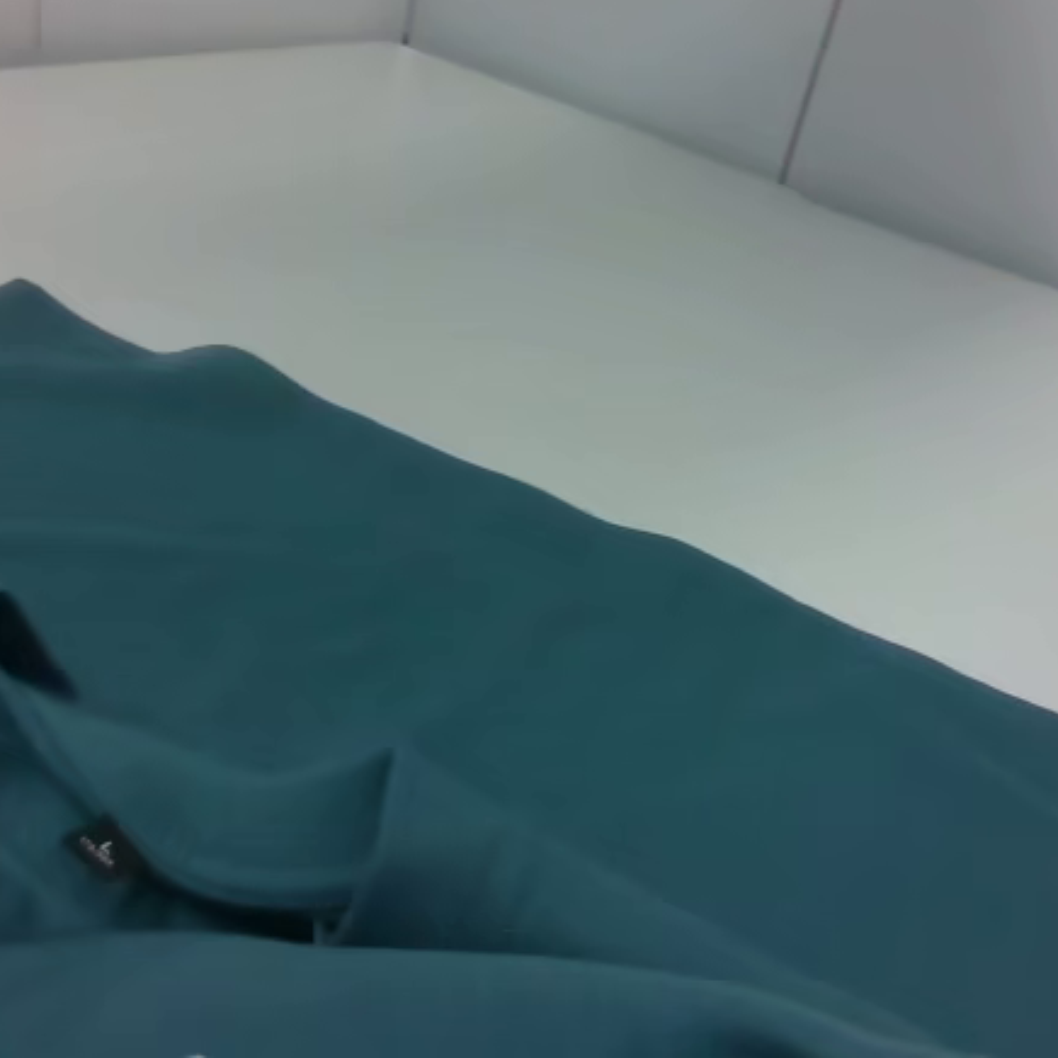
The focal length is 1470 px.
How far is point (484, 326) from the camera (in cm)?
76.3
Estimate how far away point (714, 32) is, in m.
1.133
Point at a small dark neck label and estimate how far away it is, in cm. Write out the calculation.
Position in the image: (100, 845)
Opposite edges: (86, 828), (132, 875)
Size in pixels = √((132 − 86)² + (875 − 828)²) = 66 px
Actual size ≈ 1.7 cm
Distance = focal length × actual size ÷ size in pixels = 1470 × 1.7 ÷ 66 = 37.9 cm
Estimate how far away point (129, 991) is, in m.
0.330
